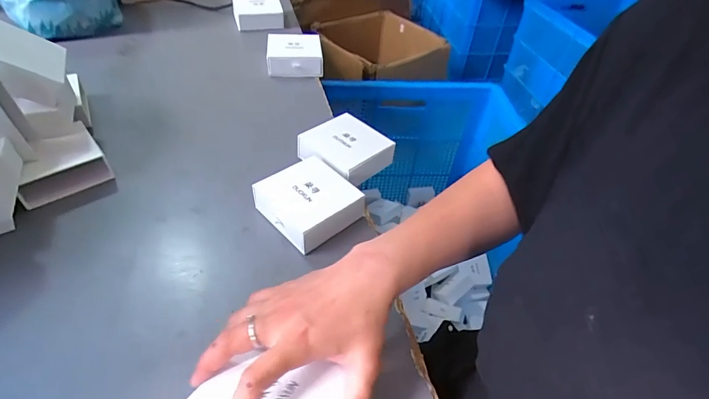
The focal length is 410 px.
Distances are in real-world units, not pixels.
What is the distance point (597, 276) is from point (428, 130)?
1163mm

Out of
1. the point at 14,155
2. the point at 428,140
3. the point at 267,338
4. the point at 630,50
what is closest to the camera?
the point at 630,50

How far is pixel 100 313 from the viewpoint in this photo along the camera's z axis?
38.6cm

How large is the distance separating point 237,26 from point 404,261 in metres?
0.734

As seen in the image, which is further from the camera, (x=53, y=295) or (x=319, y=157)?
(x=319, y=157)

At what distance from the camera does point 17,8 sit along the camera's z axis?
709 mm

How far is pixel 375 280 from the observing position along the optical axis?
0.314 m

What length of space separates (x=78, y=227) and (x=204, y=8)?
67.5cm

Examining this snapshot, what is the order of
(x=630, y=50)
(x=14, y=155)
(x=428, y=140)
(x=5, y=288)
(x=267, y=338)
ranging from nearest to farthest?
(x=630, y=50) → (x=267, y=338) → (x=5, y=288) → (x=14, y=155) → (x=428, y=140)

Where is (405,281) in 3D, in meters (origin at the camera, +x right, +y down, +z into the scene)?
(0.042, 0.067, 0.332)

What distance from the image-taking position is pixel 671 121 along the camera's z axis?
0.176 m

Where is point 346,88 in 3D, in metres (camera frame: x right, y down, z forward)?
(-0.022, -0.327, 1.192)

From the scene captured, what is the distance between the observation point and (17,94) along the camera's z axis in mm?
458

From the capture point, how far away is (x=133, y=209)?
47.9 centimetres

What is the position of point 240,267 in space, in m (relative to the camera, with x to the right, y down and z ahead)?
(-0.121, 0.073, 0.433)

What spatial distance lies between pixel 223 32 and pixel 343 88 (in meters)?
0.418

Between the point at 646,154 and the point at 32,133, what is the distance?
573mm

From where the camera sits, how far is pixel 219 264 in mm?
435

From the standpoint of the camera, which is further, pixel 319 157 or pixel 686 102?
pixel 319 157

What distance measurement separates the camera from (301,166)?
492mm

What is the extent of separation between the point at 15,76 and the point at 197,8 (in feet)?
1.874

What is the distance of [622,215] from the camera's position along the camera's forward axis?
0.185 meters
